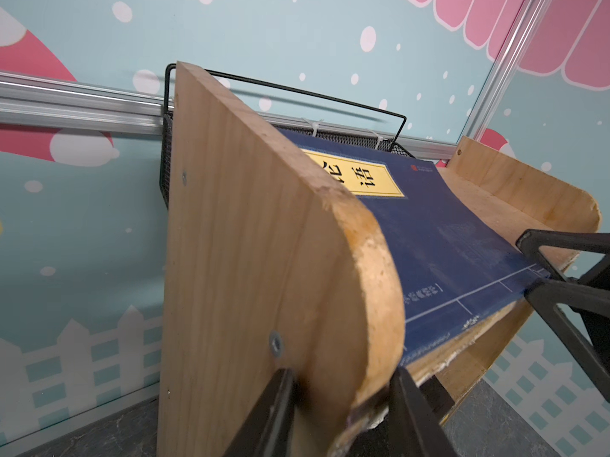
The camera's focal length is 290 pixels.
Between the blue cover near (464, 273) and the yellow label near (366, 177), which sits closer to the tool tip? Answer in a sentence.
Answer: For the blue cover versus the yellow label near (366, 177), the item nearer the tool tip is the blue cover.
